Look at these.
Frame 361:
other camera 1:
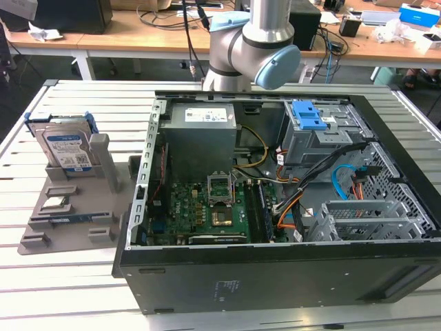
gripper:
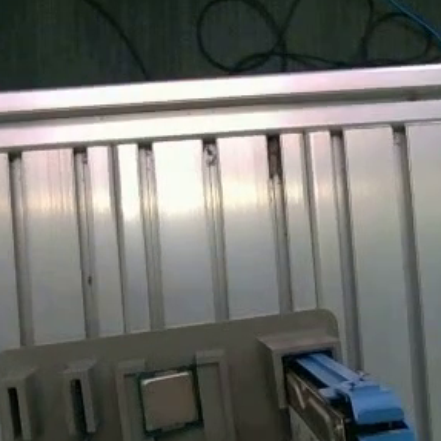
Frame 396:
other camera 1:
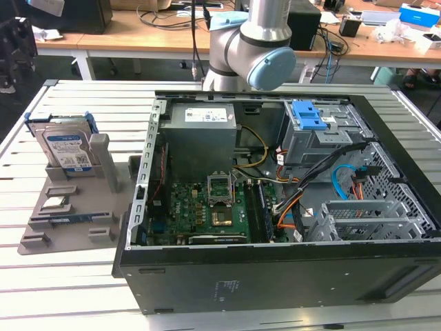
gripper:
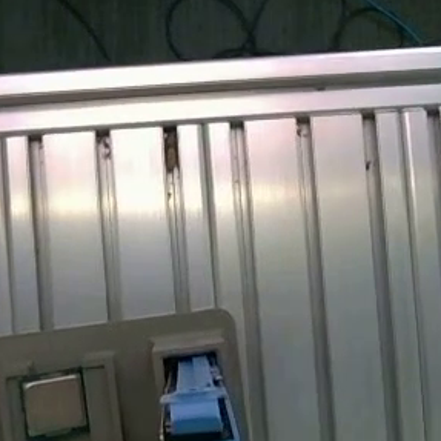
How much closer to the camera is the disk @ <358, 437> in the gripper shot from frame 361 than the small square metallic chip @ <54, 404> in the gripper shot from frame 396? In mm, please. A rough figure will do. 122 mm
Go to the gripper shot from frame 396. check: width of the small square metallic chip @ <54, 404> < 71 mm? yes
